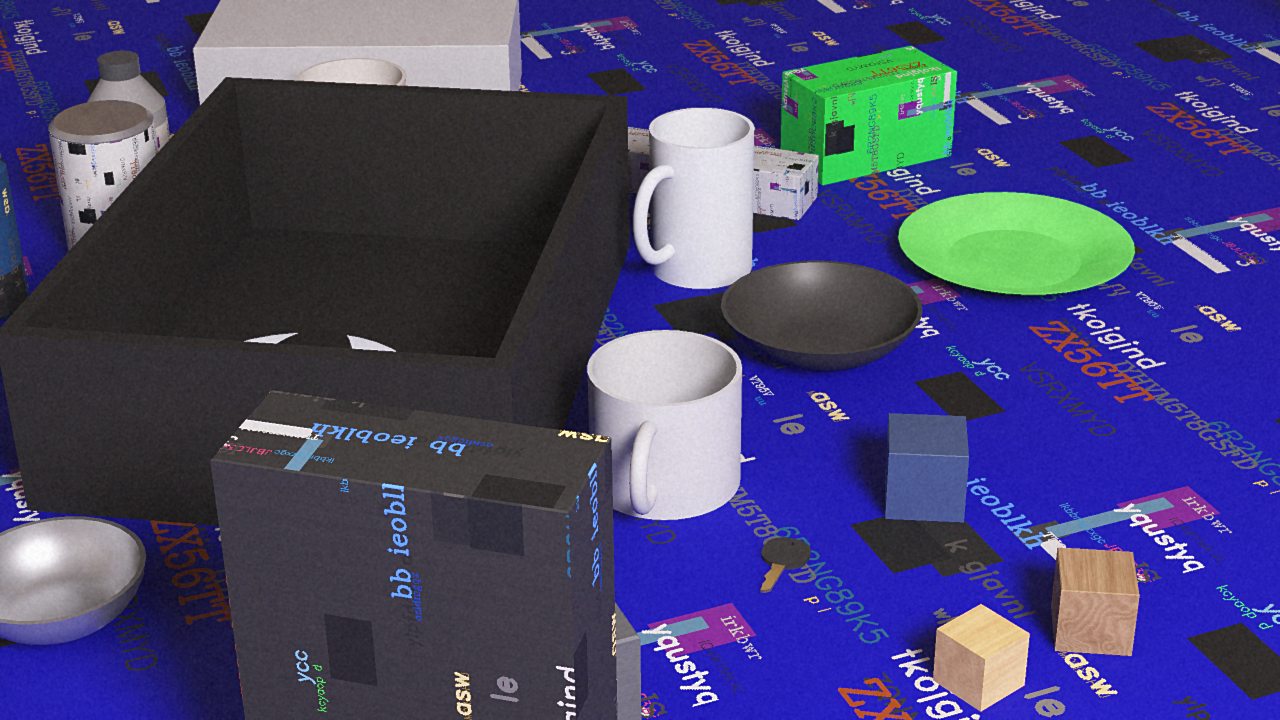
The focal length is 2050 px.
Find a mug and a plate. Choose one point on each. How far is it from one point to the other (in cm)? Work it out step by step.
Mug: at (697, 198), depth: about 143.0 cm
Plate: at (1016, 243), depth: about 151.3 cm
Difference in the image plane: about 24.0 cm
Depth difference = 151.3 - 143.0 = 8.3 cm
Distance = sqrt(difference in the image plane^2 + depth difference^2) = sqrt(24.0^2 + 8.3^2) = 25.4 cm
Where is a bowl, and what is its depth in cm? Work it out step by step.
Position in the image: (821, 314)
Edges: (724, 316), (920, 316)
Size in the image = 920 - 724 = 196 px
True size: about 13.1 cm
Distance = focal length * true size / size in the image = 2050 * 13.1 / 196 = 137.0 cm
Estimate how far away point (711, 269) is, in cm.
145.8
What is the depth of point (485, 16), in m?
1.74
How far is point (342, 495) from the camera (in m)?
0.85
